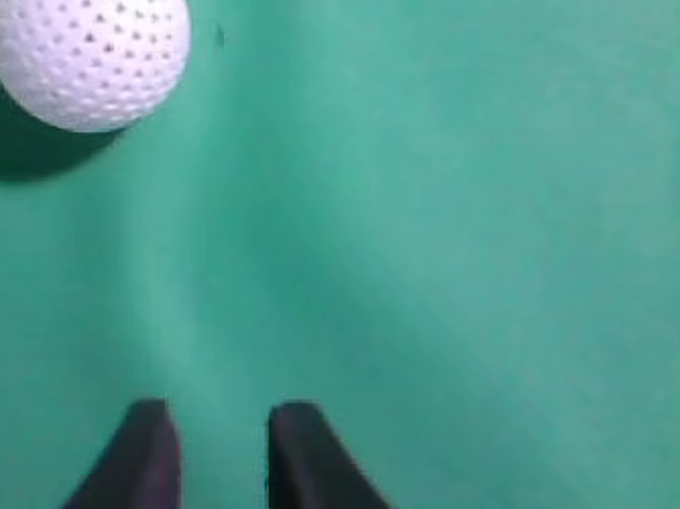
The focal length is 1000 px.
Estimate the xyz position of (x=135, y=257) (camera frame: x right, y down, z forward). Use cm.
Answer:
(-4.5, 0.1, 21.7)

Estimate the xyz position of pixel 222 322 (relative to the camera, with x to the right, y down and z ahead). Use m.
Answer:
(-0.026, 0.015, 0.221)

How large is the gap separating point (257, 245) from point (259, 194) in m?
0.01

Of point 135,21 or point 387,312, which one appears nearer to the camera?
point 135,21

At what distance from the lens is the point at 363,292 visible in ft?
0.74

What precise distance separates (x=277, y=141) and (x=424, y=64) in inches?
1.46

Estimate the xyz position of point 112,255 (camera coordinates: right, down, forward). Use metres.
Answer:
(-0.050, 0.000, 0.217)

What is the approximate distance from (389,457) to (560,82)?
91mm

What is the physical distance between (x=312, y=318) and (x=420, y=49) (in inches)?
2.55

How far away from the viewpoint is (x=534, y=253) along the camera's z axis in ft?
0.75

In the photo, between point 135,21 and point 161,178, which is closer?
point 135,21

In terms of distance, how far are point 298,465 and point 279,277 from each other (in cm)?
12.4

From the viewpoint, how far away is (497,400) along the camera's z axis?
0.751 feet

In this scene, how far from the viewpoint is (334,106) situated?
0.22 meters

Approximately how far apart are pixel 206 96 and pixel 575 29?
0.08m

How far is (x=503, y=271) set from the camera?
228mm

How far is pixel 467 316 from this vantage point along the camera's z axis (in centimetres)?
22.8

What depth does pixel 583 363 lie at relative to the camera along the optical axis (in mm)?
231

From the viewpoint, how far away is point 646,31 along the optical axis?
0.23 meters

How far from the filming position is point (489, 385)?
22.9 centimetres
